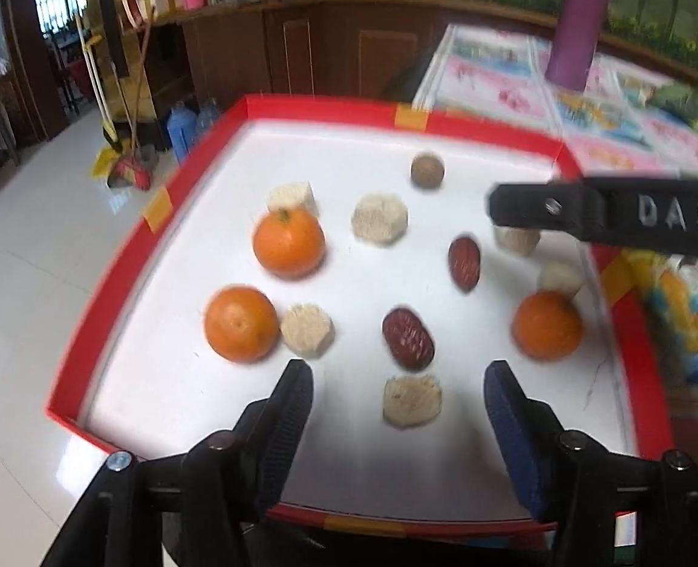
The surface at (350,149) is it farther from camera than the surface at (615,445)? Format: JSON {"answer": true}
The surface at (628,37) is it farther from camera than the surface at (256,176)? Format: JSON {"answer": true}
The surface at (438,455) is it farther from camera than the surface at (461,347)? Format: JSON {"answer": false}
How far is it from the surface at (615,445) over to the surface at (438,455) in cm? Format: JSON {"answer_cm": 9}
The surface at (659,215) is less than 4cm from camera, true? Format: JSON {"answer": false}
